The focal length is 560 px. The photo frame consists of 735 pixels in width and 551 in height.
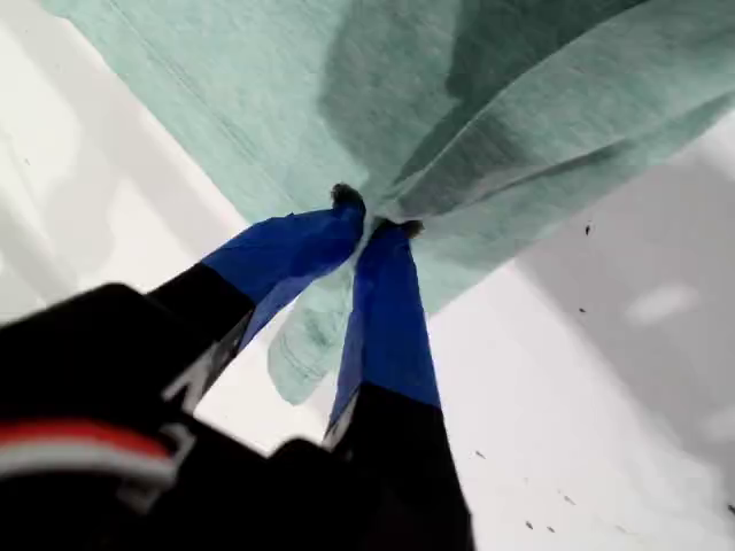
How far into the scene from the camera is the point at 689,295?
0.162 metres

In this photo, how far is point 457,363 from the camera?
22.9cm

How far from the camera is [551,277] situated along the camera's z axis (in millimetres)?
184

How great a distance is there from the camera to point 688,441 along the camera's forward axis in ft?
0.617

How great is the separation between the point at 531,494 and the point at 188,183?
214mm

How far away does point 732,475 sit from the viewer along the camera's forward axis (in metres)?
0.185

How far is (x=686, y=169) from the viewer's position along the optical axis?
149 mm

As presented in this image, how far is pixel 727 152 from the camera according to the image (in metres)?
0.142

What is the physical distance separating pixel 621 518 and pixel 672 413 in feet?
0.201

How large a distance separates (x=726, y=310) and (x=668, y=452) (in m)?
0.063

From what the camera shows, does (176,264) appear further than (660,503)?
Yes

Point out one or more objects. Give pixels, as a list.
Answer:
- shirt [288, 103]

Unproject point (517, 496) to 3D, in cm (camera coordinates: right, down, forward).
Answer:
(6.7, 9.7, 25.0)

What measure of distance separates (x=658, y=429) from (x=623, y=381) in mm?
22

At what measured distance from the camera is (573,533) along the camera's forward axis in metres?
0.241

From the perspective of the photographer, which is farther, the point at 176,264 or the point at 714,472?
the point at 176,264

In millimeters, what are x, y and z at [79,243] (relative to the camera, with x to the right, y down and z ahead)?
(-192, -21, 383)
